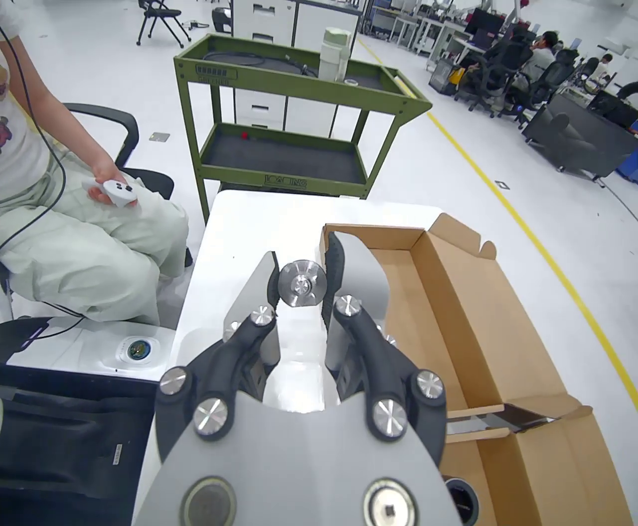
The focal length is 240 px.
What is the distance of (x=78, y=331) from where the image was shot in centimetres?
54.6

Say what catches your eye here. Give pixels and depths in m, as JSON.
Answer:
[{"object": "silver disc", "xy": [302, 288], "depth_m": 0.111}]

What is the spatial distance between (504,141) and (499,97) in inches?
41.37

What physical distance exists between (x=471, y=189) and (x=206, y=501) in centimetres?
235.9

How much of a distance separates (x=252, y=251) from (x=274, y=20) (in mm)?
1560

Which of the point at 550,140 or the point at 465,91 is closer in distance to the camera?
the point at 550,140

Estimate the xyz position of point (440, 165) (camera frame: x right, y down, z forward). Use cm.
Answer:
(112.1, -76.6, 205.2)

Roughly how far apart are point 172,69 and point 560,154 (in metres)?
4.455

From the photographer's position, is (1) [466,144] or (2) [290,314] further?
(1) [466,144]

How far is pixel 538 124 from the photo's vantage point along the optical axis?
2.794 meters

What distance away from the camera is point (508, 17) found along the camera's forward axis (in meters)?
3.162

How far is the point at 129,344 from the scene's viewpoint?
54.2 cm

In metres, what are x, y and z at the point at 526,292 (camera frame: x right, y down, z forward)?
(1.227, 0.228, 1.303)

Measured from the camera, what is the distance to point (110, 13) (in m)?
3.396

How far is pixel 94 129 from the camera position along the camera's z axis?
5.025ft

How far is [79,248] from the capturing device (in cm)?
45.7

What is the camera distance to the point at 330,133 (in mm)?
1818

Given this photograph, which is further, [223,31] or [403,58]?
[403,58]
